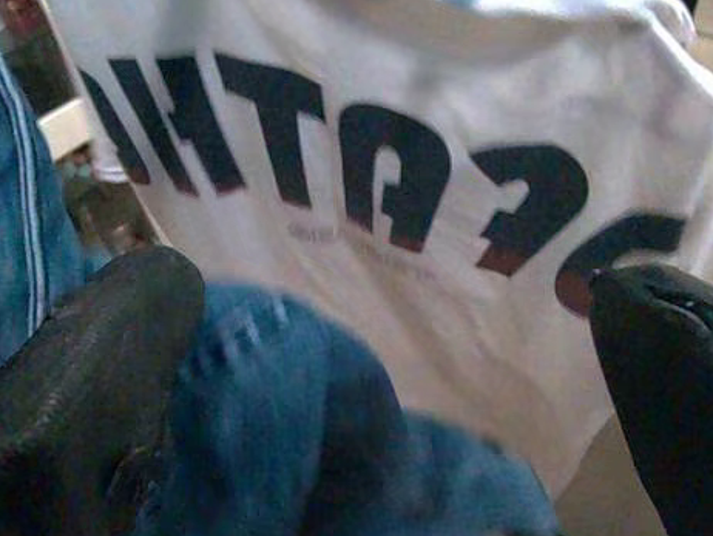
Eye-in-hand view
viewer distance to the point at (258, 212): 0.390 m
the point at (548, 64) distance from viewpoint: 0.227 m
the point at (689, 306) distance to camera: 0.077 m
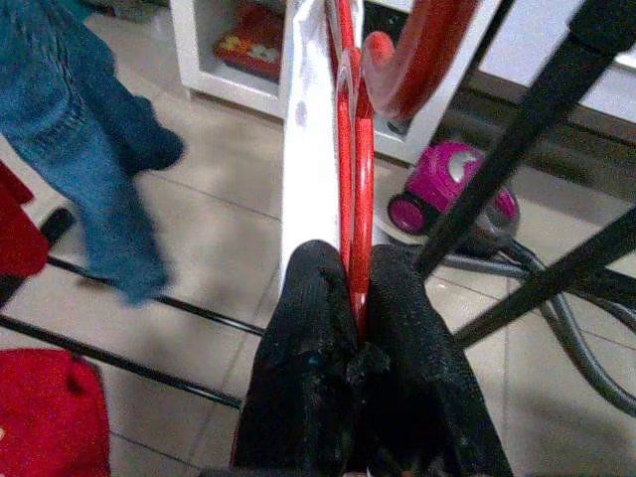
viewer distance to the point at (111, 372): 0.693 m
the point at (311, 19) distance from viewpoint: 0.145 m
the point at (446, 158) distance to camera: 1.017 m
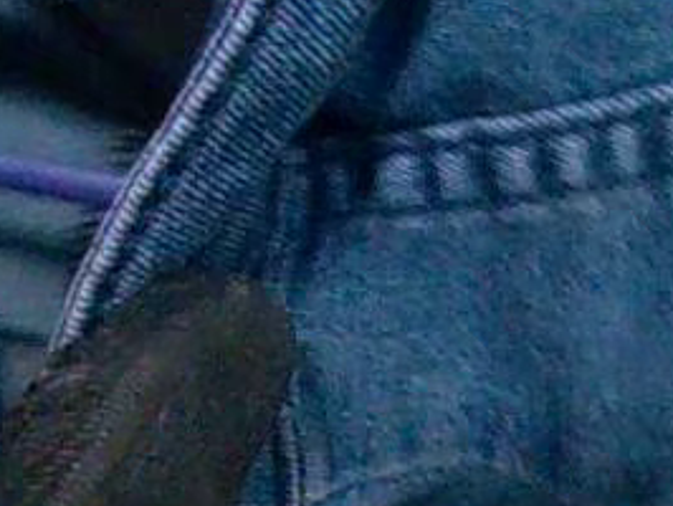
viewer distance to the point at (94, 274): 0.101 m
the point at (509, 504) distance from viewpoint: 0.137 m
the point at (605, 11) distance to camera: 0.121 m
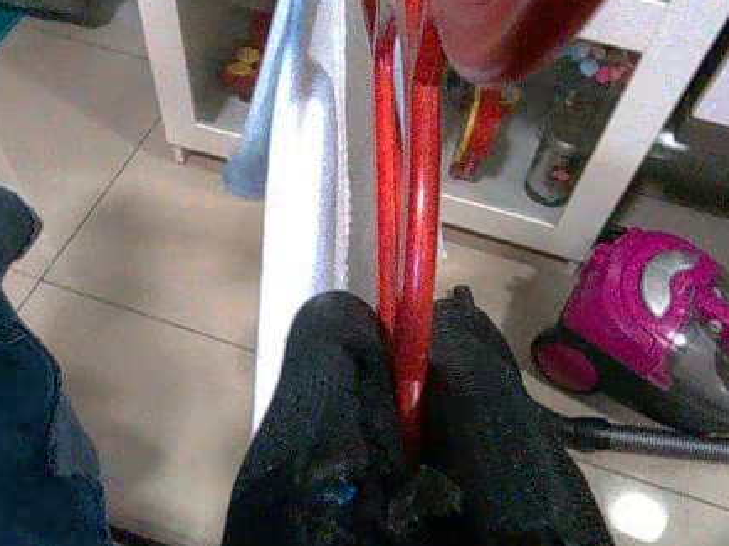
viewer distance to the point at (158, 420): 0.855 m
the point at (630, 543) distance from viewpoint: 0.814 m
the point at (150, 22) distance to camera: 0.881 m
